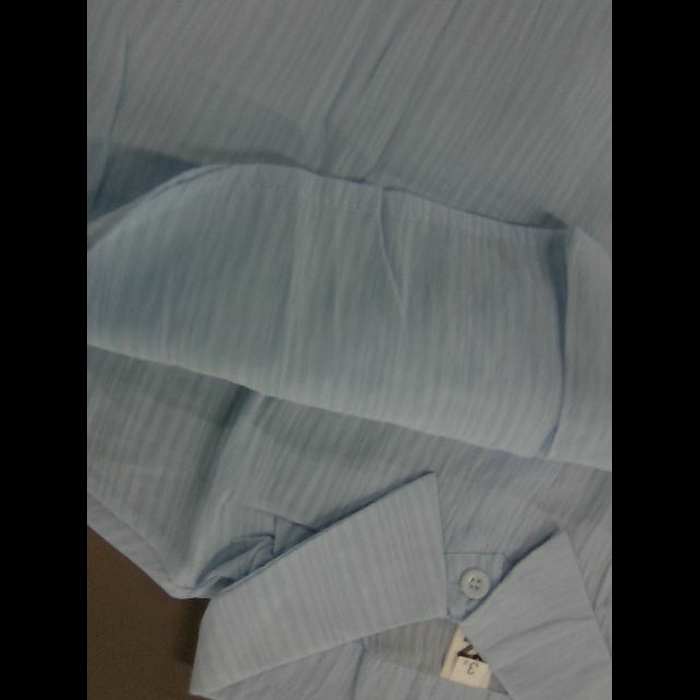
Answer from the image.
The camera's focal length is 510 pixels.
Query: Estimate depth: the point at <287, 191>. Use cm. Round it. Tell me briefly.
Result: The camera is 18 cm from the point at <287, 191>.
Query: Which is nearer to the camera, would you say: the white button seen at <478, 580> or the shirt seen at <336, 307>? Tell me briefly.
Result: The shirt, I think.
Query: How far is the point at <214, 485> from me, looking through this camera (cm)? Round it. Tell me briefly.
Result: The camera is 19 cm from the point at <214, 485>.
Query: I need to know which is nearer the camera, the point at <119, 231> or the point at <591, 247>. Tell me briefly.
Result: Pretty sure it's the point at <119, 231>.
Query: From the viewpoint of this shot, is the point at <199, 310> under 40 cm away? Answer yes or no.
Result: Yes
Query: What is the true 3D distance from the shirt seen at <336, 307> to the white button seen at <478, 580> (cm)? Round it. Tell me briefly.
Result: About 13 cm.
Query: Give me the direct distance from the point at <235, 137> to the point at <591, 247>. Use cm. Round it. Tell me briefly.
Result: Estimated: 14 cm.
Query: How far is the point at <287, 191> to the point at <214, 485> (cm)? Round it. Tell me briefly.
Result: That's roughly 11 cm.
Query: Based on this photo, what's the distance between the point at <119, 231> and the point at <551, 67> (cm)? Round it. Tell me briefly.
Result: Roughly 17 cm in a straight line.
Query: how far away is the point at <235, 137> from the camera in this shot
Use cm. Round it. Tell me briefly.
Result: Roughly 17 cm from the viewpoint.
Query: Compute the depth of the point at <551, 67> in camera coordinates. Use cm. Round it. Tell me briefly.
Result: Looks like 19 cm.
